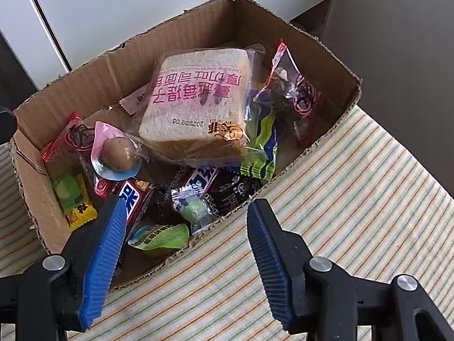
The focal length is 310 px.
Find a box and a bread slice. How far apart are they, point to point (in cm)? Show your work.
Box: at (97, 84), depth: about 26.8 cm
Bread slice: at (194, 118), depth: about 21.7 cm
Gap across the image: about 9.1 cm
Depth gap = 26.8 - 21.7 = 5.1 cm
Straight-line distance = sqrt(gap across the image^2 + depth gap^2) = sqrt(9.1^2 + 5.1^2) = 10.4 cm
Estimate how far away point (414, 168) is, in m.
0.229
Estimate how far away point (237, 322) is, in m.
0.186
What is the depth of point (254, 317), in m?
0.186
